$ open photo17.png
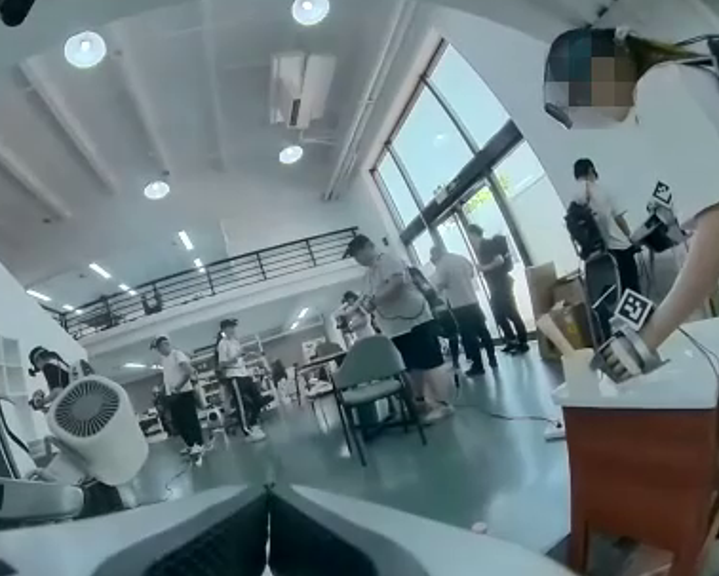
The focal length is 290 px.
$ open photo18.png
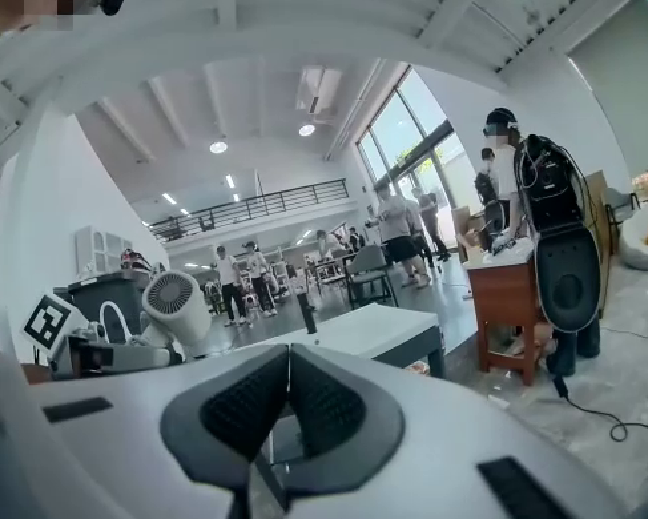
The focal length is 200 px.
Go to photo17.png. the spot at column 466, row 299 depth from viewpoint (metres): 3.57
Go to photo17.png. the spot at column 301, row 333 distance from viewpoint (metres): 6.98
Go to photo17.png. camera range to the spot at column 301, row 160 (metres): 7.31
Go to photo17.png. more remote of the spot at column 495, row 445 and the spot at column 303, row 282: spot at column 303, row 282
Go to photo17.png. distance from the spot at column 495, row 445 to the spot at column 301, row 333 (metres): 5.96
